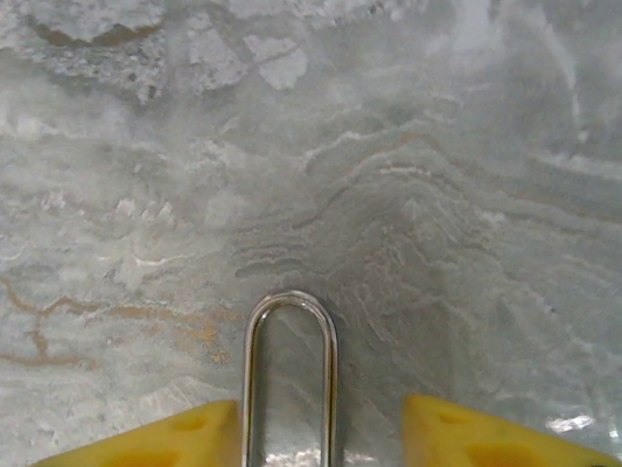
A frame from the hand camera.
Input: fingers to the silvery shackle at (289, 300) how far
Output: 3.1 centimetres.
